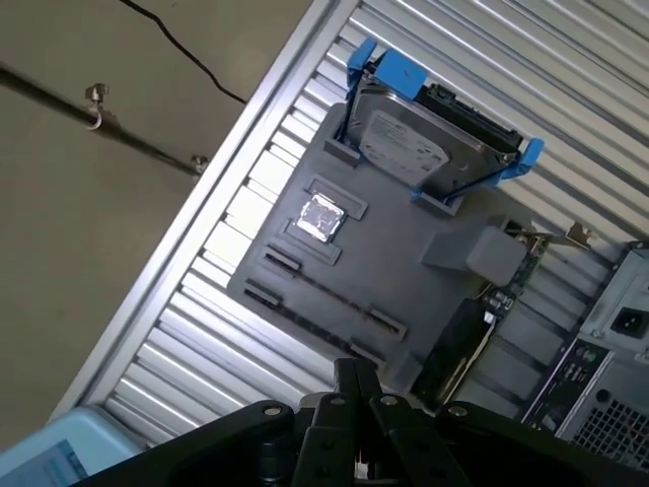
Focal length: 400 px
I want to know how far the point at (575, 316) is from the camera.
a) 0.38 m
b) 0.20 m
a) 0.38 m
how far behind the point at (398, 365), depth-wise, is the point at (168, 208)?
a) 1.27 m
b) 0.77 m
b) 0.77 m
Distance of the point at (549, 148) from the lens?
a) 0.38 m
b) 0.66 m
a) 0.38 m
